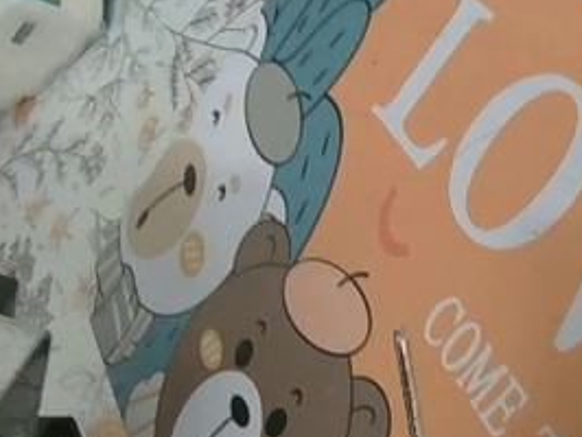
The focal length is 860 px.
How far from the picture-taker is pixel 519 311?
11.0cm

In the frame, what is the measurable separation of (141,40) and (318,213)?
25.2 centimetres

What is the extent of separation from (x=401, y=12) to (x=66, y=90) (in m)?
0.307

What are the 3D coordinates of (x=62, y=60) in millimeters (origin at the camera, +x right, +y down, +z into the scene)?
(-102, -72, 420)

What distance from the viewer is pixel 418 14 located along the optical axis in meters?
0.139

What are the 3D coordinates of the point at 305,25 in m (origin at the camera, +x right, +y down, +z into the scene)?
(0.003, -0.036, 0.163)

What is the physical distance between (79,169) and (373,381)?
285mm

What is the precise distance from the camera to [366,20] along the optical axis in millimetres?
149

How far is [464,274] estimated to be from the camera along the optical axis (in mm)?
119

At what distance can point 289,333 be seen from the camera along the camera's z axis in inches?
5.78

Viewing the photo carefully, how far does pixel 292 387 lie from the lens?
0.470 ft

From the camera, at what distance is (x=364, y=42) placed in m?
0.148

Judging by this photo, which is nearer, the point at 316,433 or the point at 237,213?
the point at 316,433

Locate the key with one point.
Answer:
(412, 429)

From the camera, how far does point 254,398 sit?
0.494ft

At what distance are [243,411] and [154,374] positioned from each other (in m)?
0.032

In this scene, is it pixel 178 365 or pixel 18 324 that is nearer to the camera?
pixel 18 324
